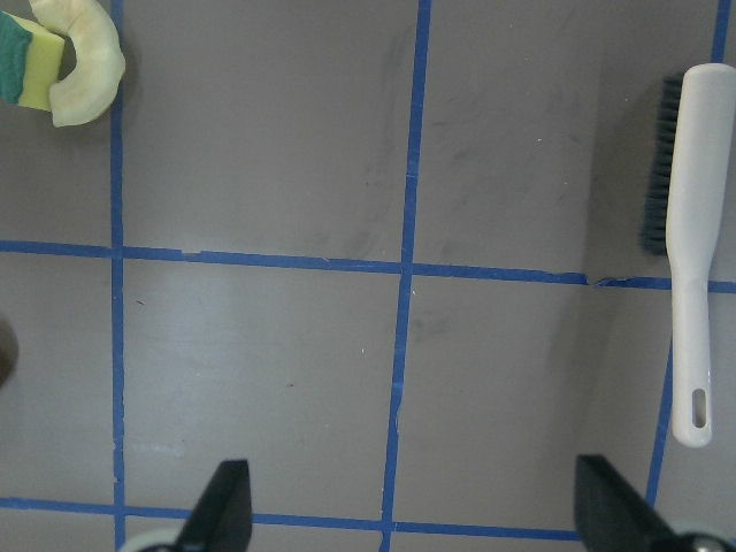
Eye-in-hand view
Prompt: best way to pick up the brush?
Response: Close the fingers across the narrow part of its handle, clear of the bristles.

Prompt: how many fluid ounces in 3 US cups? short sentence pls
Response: 3 US cups is 24 US fluid ounces.

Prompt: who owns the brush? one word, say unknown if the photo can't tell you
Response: Unknown

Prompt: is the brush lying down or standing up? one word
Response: Lying

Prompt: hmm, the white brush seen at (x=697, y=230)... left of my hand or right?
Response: Right

